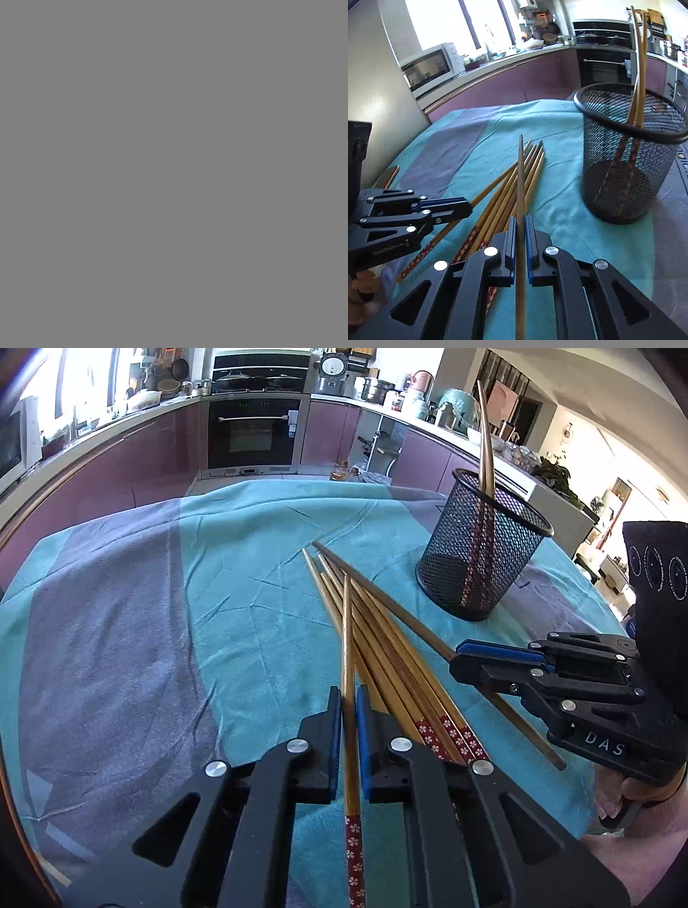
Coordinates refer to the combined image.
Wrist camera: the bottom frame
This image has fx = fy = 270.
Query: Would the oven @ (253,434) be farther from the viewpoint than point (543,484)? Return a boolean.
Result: true
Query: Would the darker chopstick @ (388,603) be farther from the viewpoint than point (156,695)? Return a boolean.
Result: true
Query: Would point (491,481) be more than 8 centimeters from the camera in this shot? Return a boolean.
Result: true
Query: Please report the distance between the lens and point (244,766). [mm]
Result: 66 millimeters
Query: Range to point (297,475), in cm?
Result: 198.4 centimeters
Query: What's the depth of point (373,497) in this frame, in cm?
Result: 27.8 centimeters
